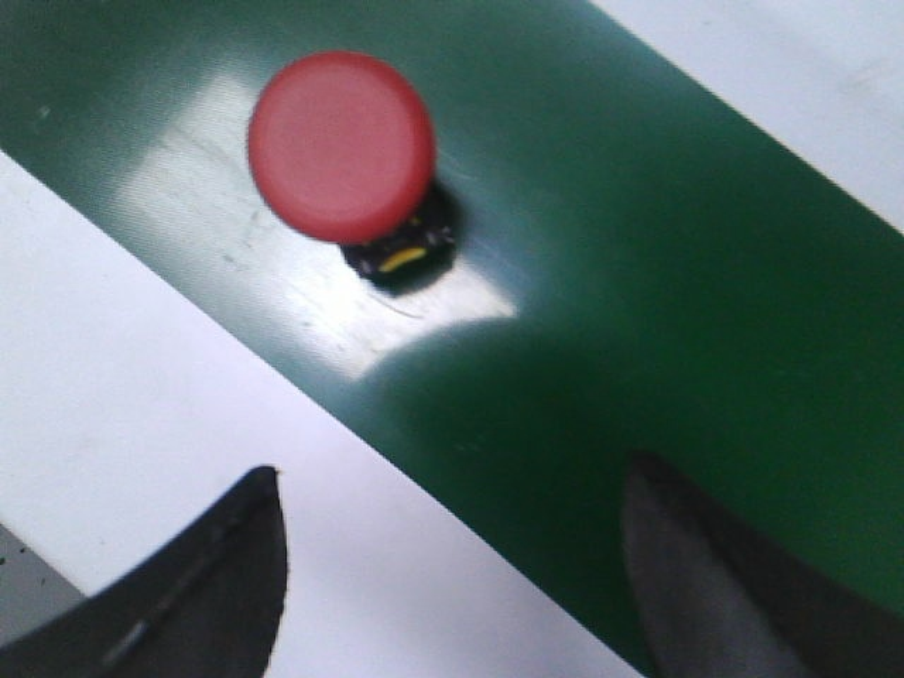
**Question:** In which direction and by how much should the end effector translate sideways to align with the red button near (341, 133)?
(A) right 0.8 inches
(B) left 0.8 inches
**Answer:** B

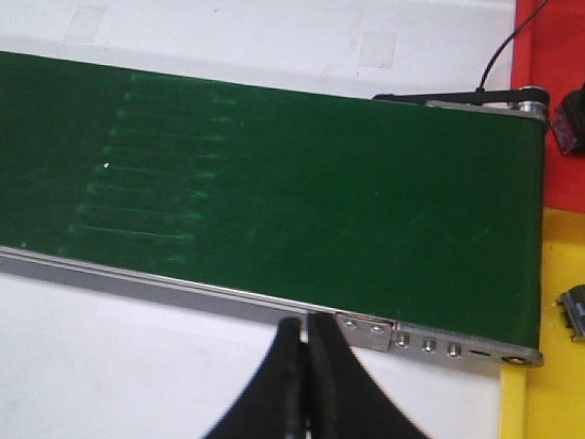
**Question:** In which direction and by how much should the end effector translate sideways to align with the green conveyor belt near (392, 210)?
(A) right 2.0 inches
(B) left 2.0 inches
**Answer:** A

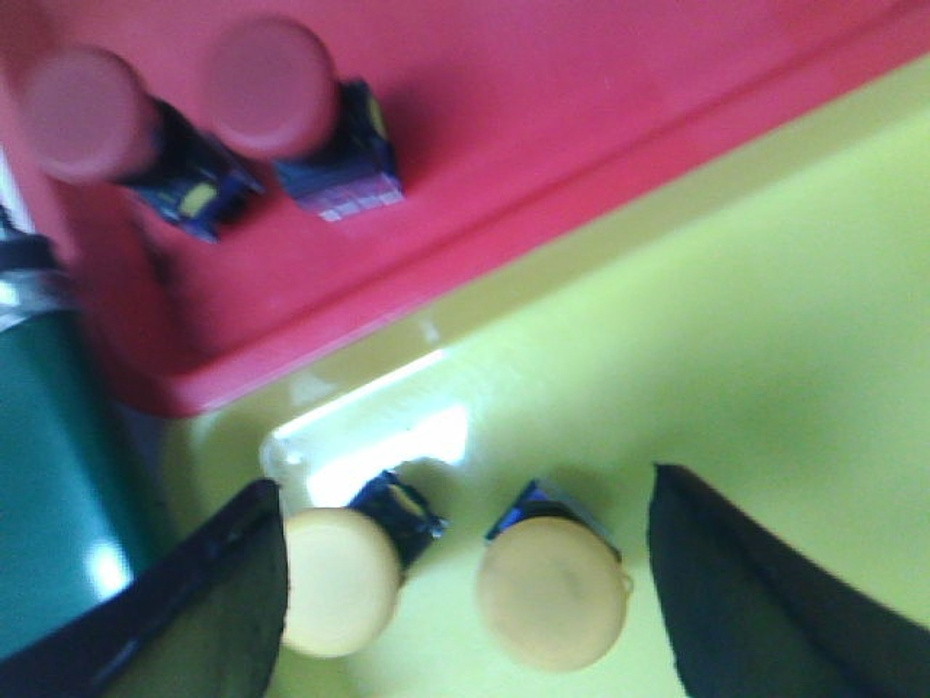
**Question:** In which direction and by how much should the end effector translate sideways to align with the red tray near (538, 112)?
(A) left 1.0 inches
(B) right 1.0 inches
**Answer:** B

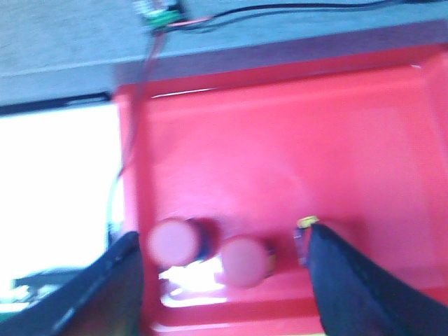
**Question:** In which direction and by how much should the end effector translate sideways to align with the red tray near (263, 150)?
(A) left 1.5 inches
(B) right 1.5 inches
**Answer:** B

